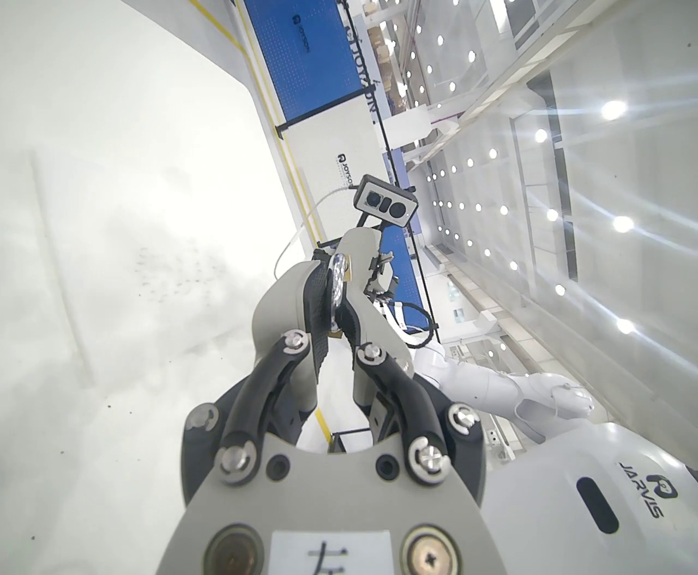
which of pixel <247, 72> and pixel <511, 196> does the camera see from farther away pixel <511, 196>
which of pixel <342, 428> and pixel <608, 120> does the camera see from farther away pixel <608, 120>
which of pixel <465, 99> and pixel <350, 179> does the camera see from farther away pixel <465, 99>
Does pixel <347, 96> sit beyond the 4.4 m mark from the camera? nope
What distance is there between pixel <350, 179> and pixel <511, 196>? approximately 6.38 m
